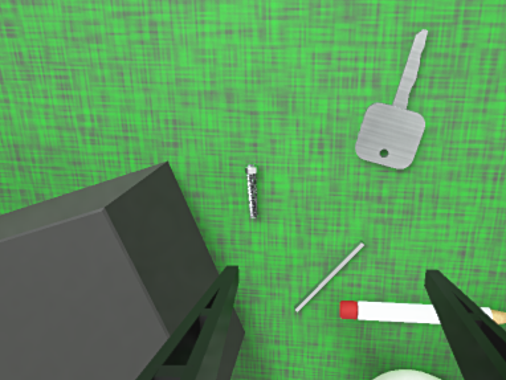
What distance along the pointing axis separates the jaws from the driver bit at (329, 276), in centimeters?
6.4 centimeters.
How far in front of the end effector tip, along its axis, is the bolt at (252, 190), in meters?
0.064 meters.
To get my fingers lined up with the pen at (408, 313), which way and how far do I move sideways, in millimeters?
Right: 42 millimeters.
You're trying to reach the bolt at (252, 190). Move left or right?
Left.
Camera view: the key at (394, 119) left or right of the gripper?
Right.
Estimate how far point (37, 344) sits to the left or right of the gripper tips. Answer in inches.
Left: 4.4 inches.
